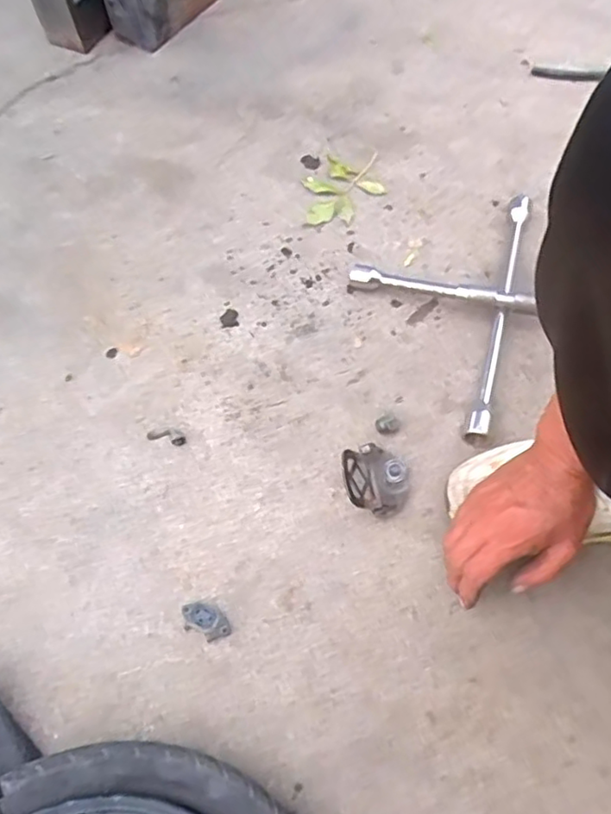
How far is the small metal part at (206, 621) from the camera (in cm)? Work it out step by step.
Edge pixels: (183, 622), (229, 622)
Actual size parallel to the image plane ≈ 4.2 cm
Size in the image = 229 - 183 = 46 px
Focal length ≈ 630 px
Distance from the camera = focal length * actual size / size in the image = 630 * 4.2 / 46 = 57.5 cm
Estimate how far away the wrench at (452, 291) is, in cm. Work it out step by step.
Edge pixels: (521, 194), (468, 439)
Actual size parallel to the image plane ≈ 28.3 cm
Size in the image = sqrt((521 - 468)^2 + (439 - 194)^2) = 251 px
Distance from the camera = focal length * actual size / size in the image = 630 * 28.3 / 251 = 71.0 cm
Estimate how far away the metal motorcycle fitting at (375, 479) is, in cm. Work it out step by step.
Edge pixels: (375, 444), (375, 515)
Actual size parallel to the image plane ≈ 7.0 cm
Size in the image = 515 - 444 = 71 px
Distance from the camera = focal length * actual size / size in the image = 630 * 7.0 / 71 = 62.1 cm
